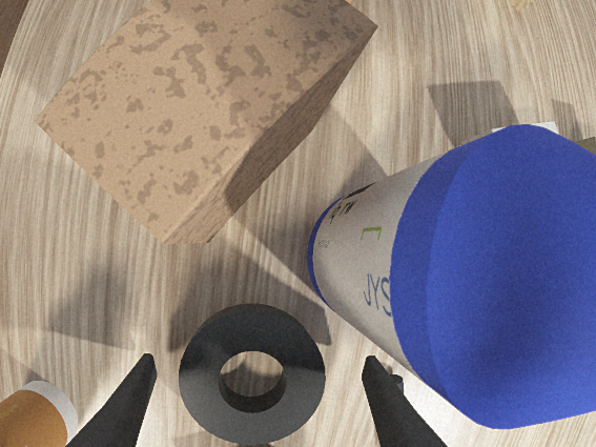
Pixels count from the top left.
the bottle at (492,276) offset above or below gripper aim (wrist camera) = Up 0.090 m
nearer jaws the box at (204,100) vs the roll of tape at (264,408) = The roll of tape
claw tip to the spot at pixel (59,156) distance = 0.154 m
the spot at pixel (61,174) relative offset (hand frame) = Left 0.108 m / up 0.084 m / forward 0.048 m
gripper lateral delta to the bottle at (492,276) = Right 0.035 m
